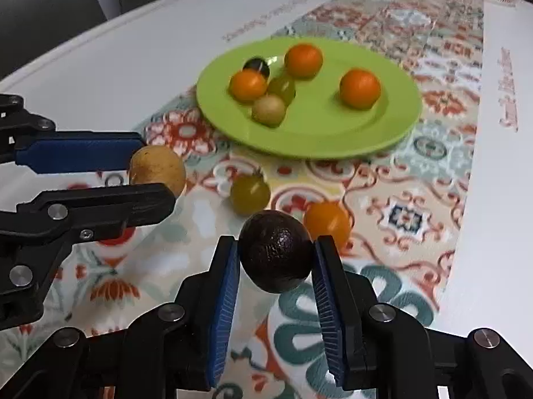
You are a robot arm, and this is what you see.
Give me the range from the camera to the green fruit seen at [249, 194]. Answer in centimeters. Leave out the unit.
23.0
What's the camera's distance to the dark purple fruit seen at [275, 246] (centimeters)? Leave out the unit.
10.8
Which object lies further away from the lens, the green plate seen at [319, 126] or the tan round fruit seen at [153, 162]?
green plate
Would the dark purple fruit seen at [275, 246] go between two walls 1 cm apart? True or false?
false
